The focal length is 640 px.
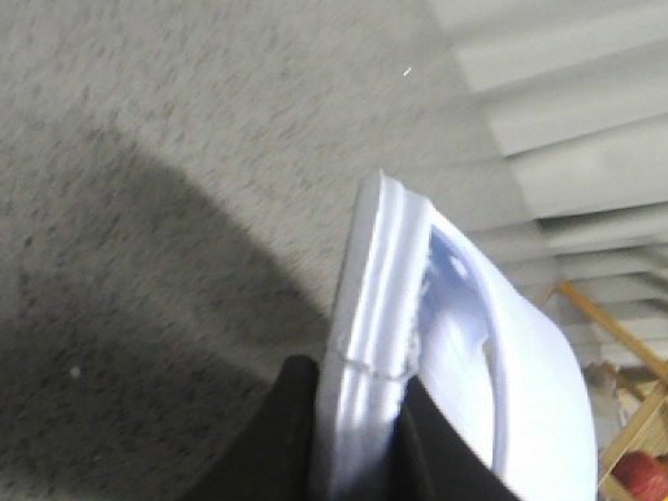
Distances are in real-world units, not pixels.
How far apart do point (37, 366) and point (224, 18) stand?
0.156m

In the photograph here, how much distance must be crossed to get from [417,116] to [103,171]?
312mm

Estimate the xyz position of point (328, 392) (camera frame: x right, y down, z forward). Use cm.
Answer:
(-0.1, 2.0, 9.2)

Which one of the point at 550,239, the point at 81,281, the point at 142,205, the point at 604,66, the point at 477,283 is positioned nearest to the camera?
the point at 477,283

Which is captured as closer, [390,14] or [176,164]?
[176,164]

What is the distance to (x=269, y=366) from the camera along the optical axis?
260mm

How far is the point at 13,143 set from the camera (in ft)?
0.552

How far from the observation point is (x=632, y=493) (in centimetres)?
86.4

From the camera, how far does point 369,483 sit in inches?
3.51

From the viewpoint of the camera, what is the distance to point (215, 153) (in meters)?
0.244

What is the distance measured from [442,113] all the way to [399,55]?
9.4 cm

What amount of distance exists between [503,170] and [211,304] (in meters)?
0.549

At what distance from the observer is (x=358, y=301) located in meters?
0.096

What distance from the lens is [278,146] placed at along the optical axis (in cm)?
28.7

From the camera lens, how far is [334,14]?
35.5 cm

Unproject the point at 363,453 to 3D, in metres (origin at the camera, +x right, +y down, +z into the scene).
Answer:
(0.004, 0.028, 0.090)

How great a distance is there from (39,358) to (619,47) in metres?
0.562

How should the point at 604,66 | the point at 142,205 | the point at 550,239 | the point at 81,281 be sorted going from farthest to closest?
the point at 550,239 > the point at 604,66 > the point at 142,205 > the point at 81,281

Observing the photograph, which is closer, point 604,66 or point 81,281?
point 81,281

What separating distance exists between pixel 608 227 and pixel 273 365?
79.5cm

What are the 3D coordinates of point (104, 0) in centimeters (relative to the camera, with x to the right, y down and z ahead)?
(-7.2, -7.9, 20.1)

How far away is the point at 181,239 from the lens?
0.221 m

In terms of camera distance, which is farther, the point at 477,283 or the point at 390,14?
the point at 390,14
